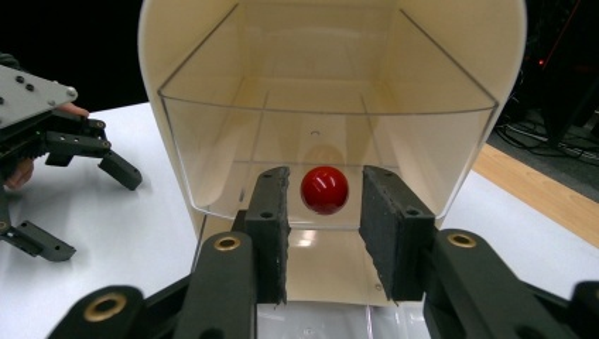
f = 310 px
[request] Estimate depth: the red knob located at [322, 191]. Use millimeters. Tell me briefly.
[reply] 99 mm.
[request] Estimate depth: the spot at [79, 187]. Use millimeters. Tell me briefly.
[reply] 309 mm.
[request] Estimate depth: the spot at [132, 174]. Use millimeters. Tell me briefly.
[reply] 294 mm.
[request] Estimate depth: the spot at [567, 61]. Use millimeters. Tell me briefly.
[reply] 1540 mm.
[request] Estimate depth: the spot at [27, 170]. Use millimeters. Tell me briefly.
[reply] 265 mm.
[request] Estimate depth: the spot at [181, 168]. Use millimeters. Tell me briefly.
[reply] 129 mm.
